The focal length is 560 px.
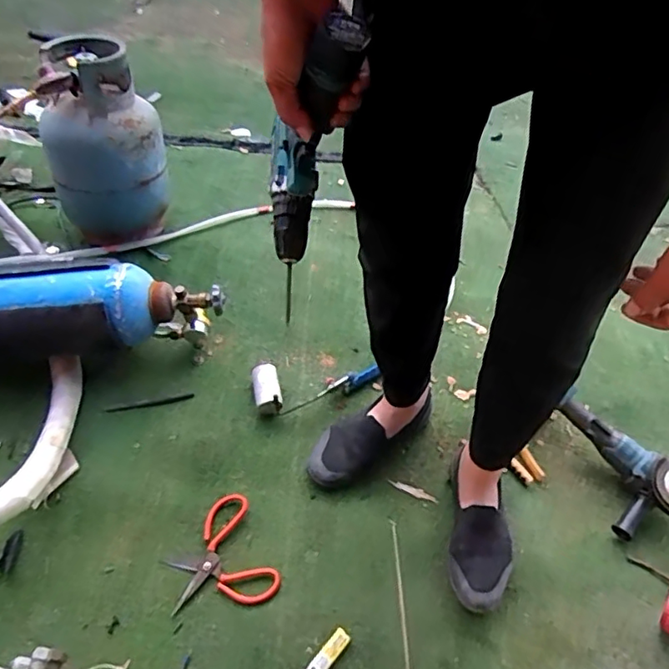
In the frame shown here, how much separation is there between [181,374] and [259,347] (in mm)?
174

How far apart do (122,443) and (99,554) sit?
0.191 metres

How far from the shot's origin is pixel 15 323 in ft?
3.319

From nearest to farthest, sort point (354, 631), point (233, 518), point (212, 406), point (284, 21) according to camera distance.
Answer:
point (284, 21) < point (354, 631) < point (233, 518) < point (212, 406)

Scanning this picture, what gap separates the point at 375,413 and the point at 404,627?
13.99 inches

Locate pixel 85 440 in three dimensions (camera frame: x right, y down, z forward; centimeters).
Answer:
(-45.5, 19.4, 102.5)

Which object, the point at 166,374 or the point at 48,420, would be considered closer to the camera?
the point at 48,420

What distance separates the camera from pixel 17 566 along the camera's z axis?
0.913 m

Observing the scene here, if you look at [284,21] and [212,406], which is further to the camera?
[212,406]

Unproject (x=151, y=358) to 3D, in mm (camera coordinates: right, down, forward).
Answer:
(-380, 49, 1165)

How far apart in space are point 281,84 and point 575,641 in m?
0.936

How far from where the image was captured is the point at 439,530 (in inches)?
40.26

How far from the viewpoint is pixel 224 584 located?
0.908 meters

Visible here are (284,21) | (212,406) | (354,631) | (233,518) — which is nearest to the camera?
(284,21)

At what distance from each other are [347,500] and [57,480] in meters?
0.509

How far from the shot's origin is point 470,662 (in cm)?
87.6

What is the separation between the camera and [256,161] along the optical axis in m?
1.642

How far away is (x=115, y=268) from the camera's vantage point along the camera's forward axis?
1.038 meters

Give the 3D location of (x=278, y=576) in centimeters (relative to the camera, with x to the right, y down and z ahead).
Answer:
(-9.2, 39.5, 92.4)

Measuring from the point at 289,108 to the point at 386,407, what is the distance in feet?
2.137

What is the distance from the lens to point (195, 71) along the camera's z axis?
188.8cm

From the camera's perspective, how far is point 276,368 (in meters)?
1.156
